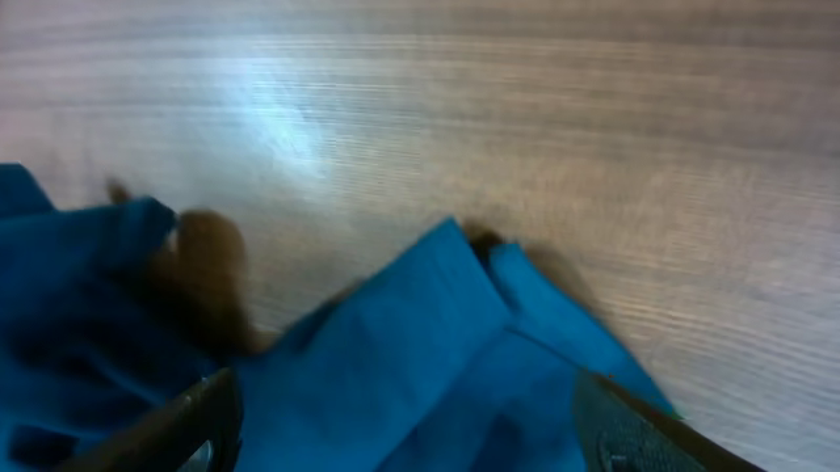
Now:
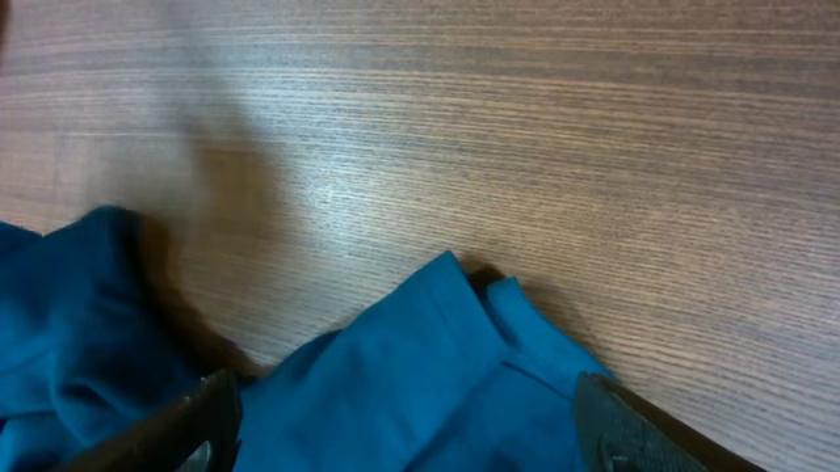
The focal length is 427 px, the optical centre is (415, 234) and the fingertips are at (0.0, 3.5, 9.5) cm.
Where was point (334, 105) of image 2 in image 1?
[331, 72]
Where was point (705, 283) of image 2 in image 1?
[708, 244]
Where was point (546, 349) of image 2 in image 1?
[549, 313]
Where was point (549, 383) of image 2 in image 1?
[551, 347]
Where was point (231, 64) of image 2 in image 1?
[225, 33]
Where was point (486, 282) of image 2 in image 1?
[487, 247]
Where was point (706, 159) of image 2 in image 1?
[711, 118]
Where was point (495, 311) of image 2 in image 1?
[498, 277]
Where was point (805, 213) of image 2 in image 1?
[810, 170]
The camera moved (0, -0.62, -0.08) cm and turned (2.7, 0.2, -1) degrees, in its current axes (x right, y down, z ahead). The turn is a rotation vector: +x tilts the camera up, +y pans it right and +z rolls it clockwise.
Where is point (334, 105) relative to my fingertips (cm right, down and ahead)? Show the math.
Same point in image 1: (331, 72)
Lens distortion: small
Corrected for the turn = (331, 72) rotated by (-2.7, -0.2, 1) degrees = (333, 93)
Parallax in y = 93 - 105 = -12 px
Pixels from centre = 93 - 234 = -141 px
Depth = (focal length × move down - pixels from centre × move ahead) / parallax = (427 × (-0.62) - (-141) × (-0.08)) / (-12) = (-264.74 - 11.28) / (-12) = -276.02 / (-12) = 23.0 cm
Right of the camera = (x - centre x) × depth / focal length = (334 - 415) × 23.0 / 427 = -4.4 cm
Down from the camera = (y - centre y) × depth / focal length = (105 - 234) × 23.0 / 427 = -6.9 cm
Offset = (right, down, depth) - fingertips = (-4.4, -6.9, 23.0) - (0.0, 3.5, 9.5) = (-4.4, -10.4, 13.5) cm
Would closing now pinch that exact spot? no
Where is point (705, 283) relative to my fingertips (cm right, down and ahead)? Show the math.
Same point in image 1: (708, 244)
Lens distortion: small
Corrected for the turn = (708, 244) rotated by (-2.7, -0.2, 1) degrees = (706, 269)
Parallax in y = 269 - 283 = -14 px
Pixels from centre = 269 - 234 = 35 px
Depth = (focal length × move down - pixels from centre × move ahead) / parallax = (427 × (-0.62) - 35 × (-0.08)) / (-14) = (-264.74 - (-2.8)) / (-14) = -261.94 / (-14) = 18.7 cm
Right of the camera = (x - centre x) × depth / focal length = (705 - 415) × 18.7 / 427 = 12.7 cm
Down from the camera = (y - centre y) × depth / focal length = (283 - 234) × 18.7 / 427 = 2.1 cm
Offset = (right, down, depth) - fingertips = (12.7, 2.1, 18.7) - (0.0, 3.5, 9.5) = (12.7, -1.4, 9.2) cm
Would closing now pinch that exact spot? no
